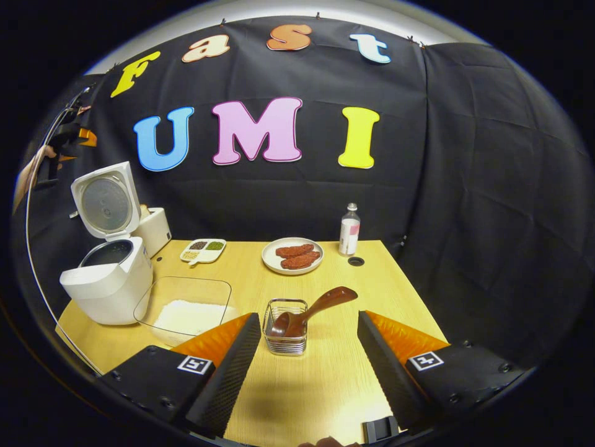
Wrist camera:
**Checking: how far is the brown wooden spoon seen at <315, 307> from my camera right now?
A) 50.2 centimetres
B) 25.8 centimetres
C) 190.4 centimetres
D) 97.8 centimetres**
B) 25.8 centimetres

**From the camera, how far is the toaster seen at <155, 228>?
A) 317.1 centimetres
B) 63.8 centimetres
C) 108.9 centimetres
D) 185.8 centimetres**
B) 63.8 centimetres

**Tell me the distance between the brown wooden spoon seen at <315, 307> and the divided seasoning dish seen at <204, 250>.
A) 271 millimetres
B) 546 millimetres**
B) 546 millimetres

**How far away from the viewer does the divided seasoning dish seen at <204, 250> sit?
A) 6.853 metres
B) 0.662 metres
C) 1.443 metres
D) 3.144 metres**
B) 0.662 metres

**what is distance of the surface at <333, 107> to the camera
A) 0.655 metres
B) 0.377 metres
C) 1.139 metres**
A) 0.655 metres

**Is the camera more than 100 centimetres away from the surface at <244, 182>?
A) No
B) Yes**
A) No

